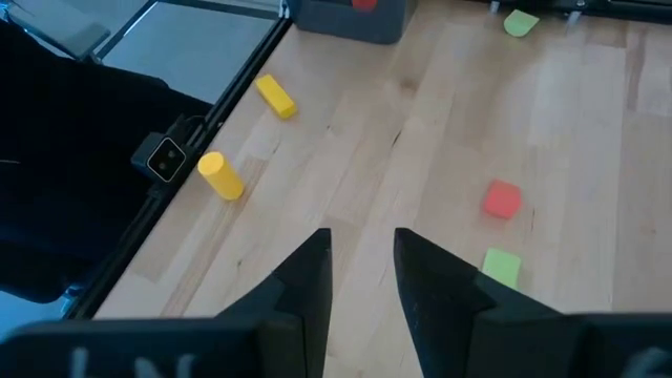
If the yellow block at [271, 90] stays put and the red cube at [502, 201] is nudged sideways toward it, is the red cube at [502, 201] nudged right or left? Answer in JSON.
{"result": "left"}
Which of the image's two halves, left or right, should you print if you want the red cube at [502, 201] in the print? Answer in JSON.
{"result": "right"}
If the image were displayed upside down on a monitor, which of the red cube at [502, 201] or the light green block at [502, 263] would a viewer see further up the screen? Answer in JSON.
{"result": "the light green block"}
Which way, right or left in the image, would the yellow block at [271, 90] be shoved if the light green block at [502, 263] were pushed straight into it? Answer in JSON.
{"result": "left"}
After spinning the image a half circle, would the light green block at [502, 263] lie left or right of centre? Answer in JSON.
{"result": "left"}
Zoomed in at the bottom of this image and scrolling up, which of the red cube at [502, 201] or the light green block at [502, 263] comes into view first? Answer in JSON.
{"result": "the light green block"}
